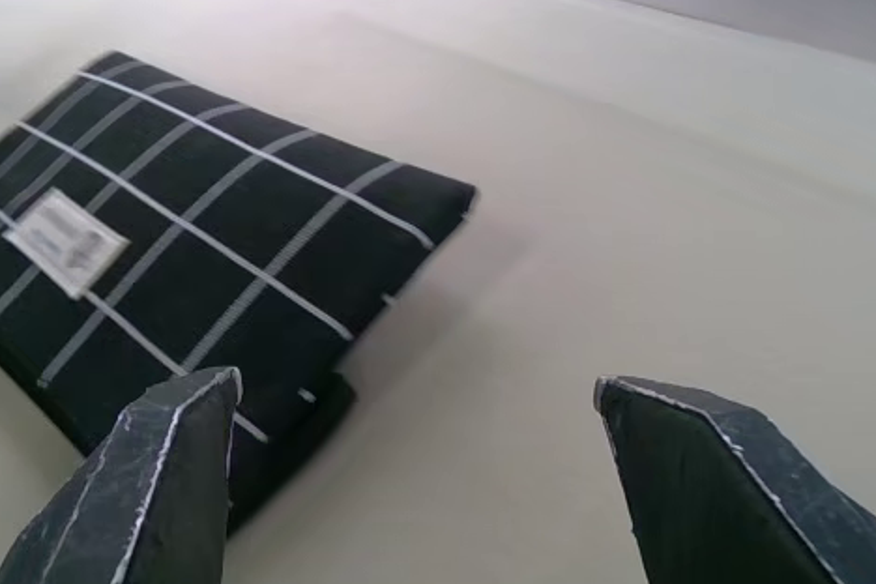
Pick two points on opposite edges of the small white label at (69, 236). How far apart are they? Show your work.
True size ≈ 2.4 cm
Endpoints: (40, 269), (89, 215)
Size in pixels = √((89 - 40)² + (269 - 215)²) = 73 px
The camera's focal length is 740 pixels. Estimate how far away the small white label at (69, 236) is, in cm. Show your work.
Depth = focal length · true size / size in pixels = 740 · 2.4 / 73 = 24.3 cm
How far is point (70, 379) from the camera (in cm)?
21.0
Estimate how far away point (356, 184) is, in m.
0.21
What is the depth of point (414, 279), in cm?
20.5
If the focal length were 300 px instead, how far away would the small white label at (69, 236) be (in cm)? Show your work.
Depth = focal length · true size / size in pixels = 300 · 2.4 / 73 = 9.9 cm
